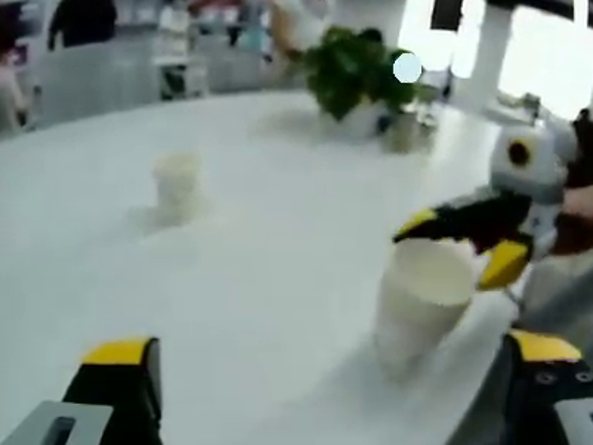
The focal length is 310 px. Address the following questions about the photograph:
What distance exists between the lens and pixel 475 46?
161.70 inches

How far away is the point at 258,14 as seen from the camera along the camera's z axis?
3.848 m

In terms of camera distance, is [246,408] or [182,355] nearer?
[246,408]

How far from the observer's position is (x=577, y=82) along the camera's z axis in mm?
3034

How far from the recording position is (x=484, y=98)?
4.349 meters

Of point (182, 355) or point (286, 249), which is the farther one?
point (286, 249)

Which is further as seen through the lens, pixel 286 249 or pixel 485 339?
pixel 286 249

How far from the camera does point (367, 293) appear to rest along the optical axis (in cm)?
35.1

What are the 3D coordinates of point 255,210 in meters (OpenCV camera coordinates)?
(-0.063, -0.018, 0.481)

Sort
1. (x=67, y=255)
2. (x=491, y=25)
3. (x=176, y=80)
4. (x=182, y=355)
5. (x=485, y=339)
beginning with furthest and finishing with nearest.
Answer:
(x=491, y=25) > (x=176, y=80) > (x=67, y=255) > (x=485, y=339) > (x=182, y=355)

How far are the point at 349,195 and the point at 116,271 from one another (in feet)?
1.304

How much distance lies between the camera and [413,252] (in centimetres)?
24.1

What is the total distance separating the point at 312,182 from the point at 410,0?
6045mm

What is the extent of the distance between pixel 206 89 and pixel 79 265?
2.584 meters

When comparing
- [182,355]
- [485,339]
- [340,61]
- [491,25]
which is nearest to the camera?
[182,355]

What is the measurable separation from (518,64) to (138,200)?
560.1cm

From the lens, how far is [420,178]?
66.3 centimetres

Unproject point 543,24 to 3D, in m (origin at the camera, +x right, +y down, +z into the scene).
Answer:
(3.854, -3.121, 3.065)

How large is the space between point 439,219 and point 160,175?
339mm

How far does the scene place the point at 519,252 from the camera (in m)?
0.185

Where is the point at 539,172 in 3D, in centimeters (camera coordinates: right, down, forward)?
(21.3, -4.2, 21.5)

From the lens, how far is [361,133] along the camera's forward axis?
2.767ft

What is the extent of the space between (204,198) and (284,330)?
278 millimetres
